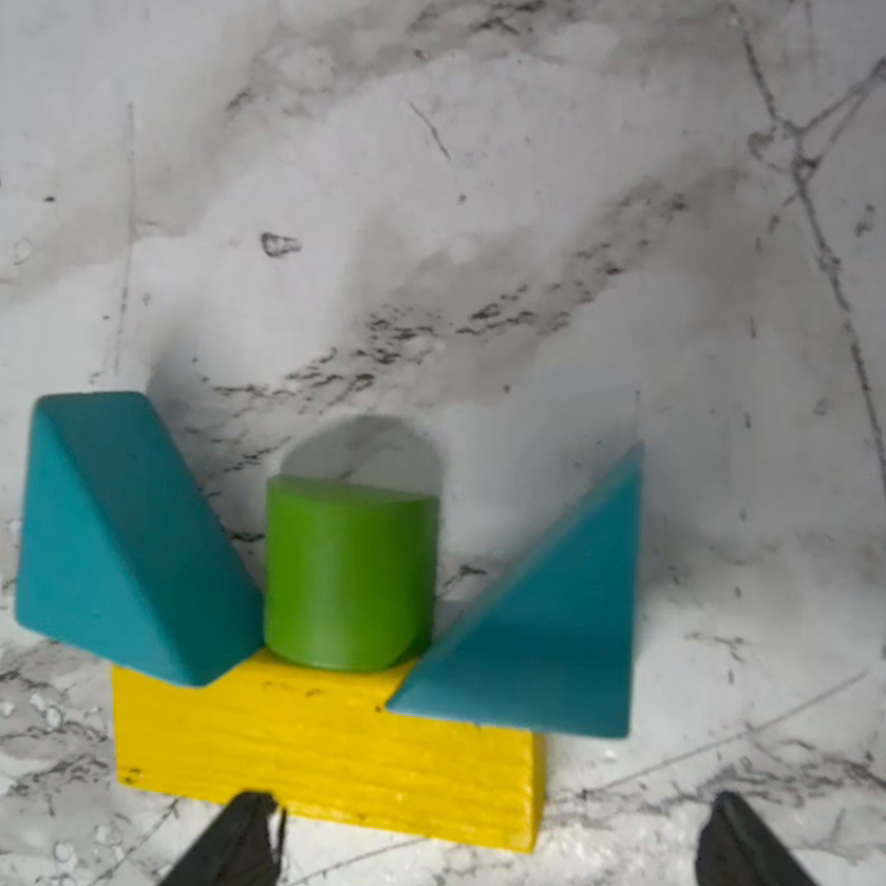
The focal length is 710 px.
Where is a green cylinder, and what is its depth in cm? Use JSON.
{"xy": [350, 534], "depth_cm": 13.1}
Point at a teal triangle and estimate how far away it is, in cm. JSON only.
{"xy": [138, 587], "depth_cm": 12.8}
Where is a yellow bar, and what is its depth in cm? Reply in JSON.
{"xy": [286, 729], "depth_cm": 13.9}
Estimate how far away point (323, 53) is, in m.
0.140
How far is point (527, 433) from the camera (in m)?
0.138
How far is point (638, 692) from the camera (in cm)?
13.7
